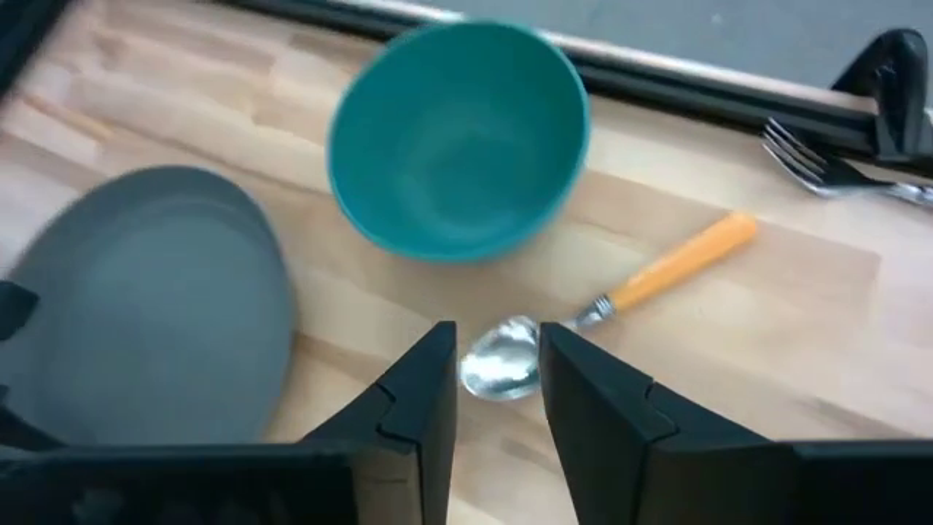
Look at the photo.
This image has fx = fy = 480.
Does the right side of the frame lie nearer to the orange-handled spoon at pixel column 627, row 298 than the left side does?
yes

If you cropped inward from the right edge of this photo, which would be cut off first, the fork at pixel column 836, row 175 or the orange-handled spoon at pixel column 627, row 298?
the fork

